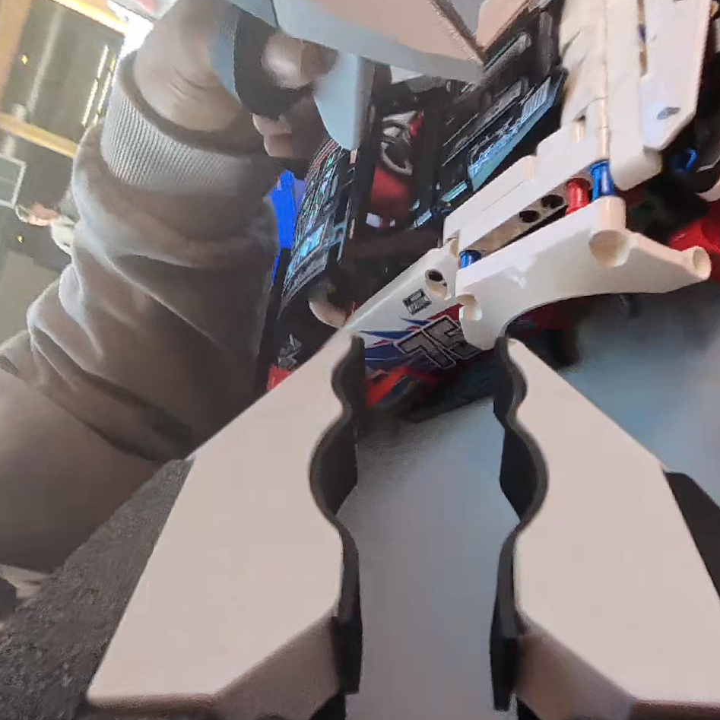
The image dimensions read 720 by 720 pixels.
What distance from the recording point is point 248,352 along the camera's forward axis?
407mm

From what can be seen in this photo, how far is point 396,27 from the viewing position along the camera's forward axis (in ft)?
0.56

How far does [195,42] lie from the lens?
0.24 meters

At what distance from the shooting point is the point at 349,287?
21.0 cm

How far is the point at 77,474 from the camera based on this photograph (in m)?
0.37

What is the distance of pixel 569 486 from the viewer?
8.6 centimetres

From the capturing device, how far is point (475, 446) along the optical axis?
0.22 m

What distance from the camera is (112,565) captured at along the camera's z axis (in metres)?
0.08
